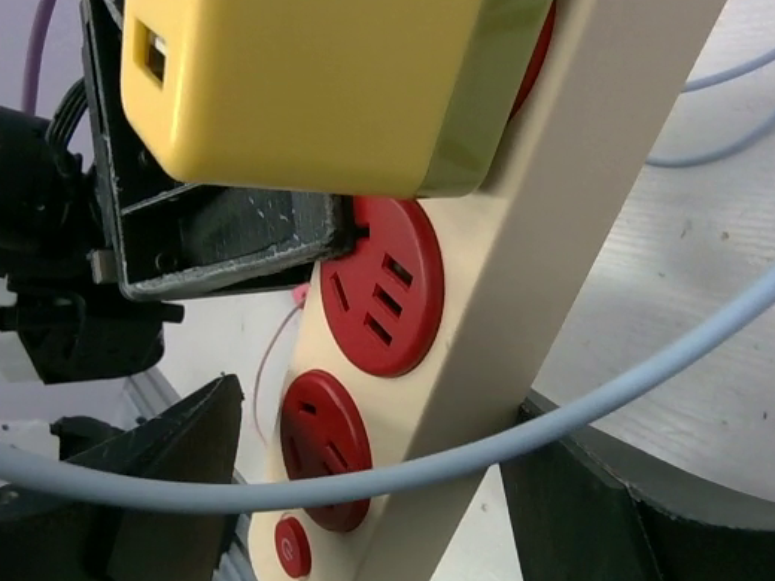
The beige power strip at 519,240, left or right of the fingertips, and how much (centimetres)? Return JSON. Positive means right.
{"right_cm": 2.5}
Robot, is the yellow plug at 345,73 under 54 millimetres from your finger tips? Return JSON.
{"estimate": false}
